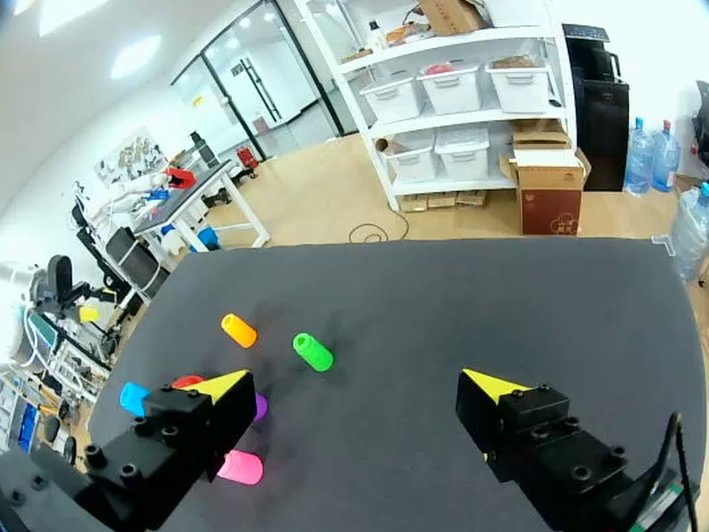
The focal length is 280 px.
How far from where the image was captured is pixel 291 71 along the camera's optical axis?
3.216m

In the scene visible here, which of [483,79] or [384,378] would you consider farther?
[483,79]

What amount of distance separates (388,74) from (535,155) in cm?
105.8

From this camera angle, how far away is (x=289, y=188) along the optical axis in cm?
283.2

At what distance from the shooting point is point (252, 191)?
10.877 ft

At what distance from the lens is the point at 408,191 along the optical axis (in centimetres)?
168.4

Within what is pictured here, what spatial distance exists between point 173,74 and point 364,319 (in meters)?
5.396

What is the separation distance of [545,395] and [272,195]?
3.089 m

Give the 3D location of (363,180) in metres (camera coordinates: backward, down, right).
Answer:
(-2.286, -0.714, 0.069)

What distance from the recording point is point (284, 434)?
0.288 m

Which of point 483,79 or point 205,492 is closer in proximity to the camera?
point 205,492

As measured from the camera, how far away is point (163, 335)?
55.2 cm

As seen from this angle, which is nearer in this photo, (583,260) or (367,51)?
(583,260)

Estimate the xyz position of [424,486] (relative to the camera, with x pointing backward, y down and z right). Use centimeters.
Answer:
(-19.6, 20.3, 6.3)

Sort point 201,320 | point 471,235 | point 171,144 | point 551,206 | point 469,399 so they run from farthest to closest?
1. point 171,144
2. point 471,235
3. point 551,206
4. point 201,320
5. point 469,399

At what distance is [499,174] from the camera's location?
55.94 inches

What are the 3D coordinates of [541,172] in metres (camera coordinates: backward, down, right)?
(-1.063, -0.452, 0.874)

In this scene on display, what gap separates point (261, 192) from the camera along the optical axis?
3.126m

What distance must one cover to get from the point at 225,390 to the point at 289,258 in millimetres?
468

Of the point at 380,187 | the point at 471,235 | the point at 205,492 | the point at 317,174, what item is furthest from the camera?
the point at 317,174

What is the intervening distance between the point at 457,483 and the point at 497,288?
0.229 metres

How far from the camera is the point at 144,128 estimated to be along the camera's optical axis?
3.146m

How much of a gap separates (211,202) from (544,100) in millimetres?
3783
